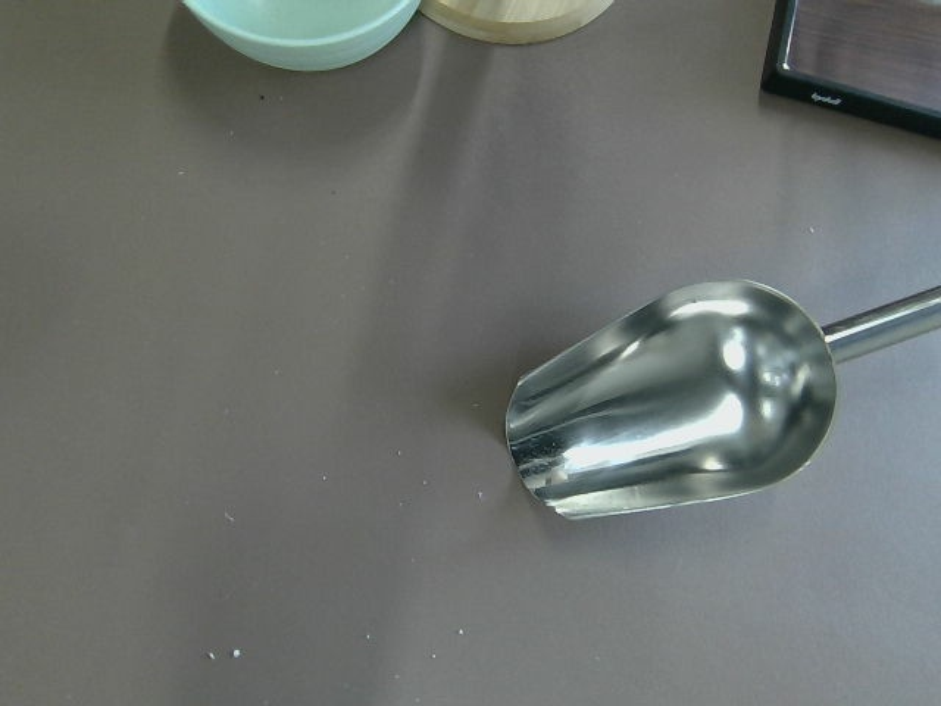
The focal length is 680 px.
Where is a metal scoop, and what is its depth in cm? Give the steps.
Pixel: (700, 397)
Endpoints: (711, 282), (743, 493)
Size in the image = √((743 − 711)² + (493 − 282)²) = 213 px
Real size ≈ 9.8 cm
Distance from the camera = focal length × real size ÷ size in the image = 680 × 9.8 ÷ 213 = 31.3 cm
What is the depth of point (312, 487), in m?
0.325
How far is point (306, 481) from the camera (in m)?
0.325
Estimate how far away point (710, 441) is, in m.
0.319
